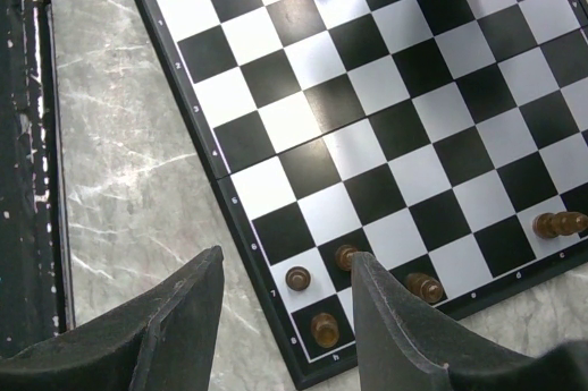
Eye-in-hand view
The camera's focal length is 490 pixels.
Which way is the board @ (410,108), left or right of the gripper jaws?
right

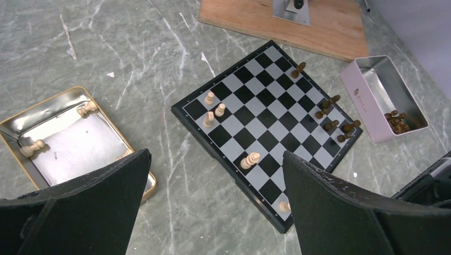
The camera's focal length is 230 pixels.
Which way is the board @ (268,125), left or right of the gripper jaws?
right

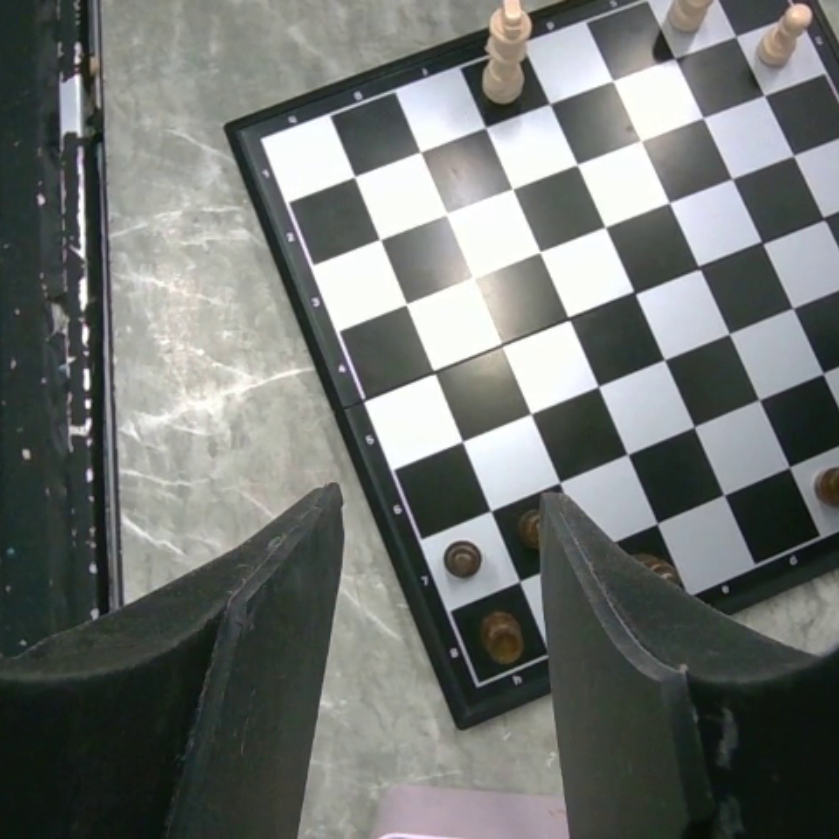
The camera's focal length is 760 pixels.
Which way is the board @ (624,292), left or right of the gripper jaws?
right

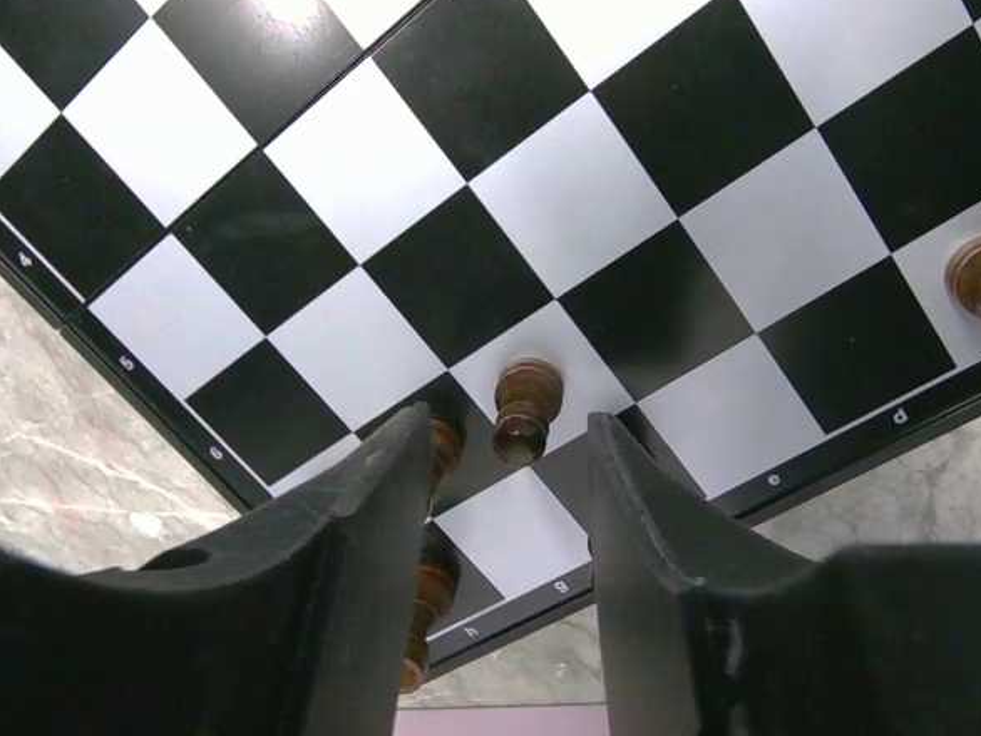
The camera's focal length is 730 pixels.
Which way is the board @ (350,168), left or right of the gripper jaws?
left

